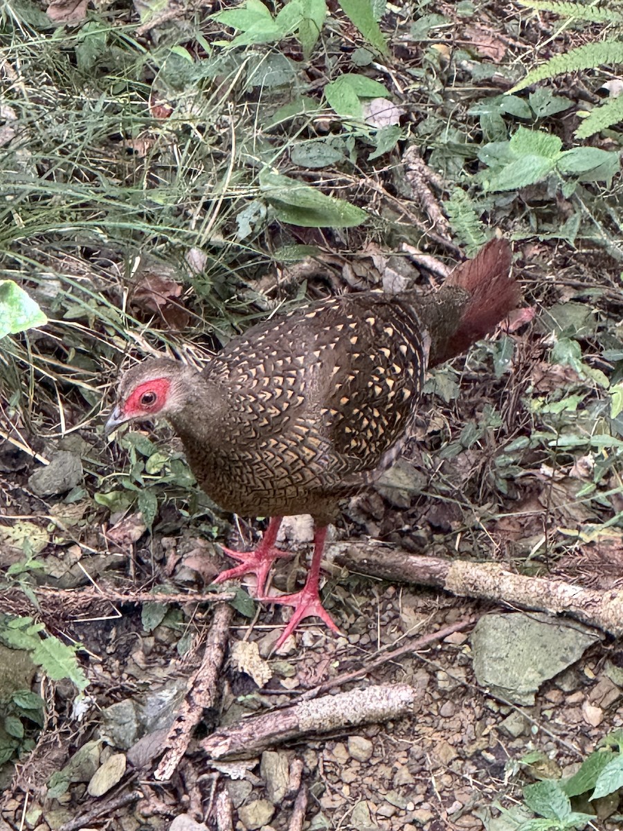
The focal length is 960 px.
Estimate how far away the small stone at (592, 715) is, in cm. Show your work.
Opposite edges: (581, 706), (603, 719)
Actual size ≈ 7.5 cm
Size in the image = √((603 - 581)² + (719 - 706)²) = 26 px
Distance from the camera = focal length × actual size / size in the image = 960 × 7.5 / 26 = 276.9 cm
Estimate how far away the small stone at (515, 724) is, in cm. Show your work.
Opposite edges: (504, 735), (524, 717)
Actual size ≈ 8.0 cm
Size in the image = √((524 - 504)² + (735 - 717)²) = 27 px
Distance from the camera = focal length × actual size / size in the image = 960 × 8.0 / 27 = 284.4 cm
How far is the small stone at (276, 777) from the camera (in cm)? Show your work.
Opposite edges: (274, 751), (275, 804)
Actual size ≈ 15.7 cm
Size in the image = √((275 - 274)² + (804 - 751)²) = 53 px
Distance from the camera = focal length × actual size / size in the image = 960 × 15.7 / 53 = 284.4 cm
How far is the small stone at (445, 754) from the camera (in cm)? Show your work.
Opposite edges: (435, 761), (454, 746)
Actual size ≈ 7.1 cm
Size in the image = √((454 - 435)² + (761 - 746)²) = 24 px
Distance from the camera = focal length × actual size / size in the image = 960 × 7.1 / 24 = 284.0 cm
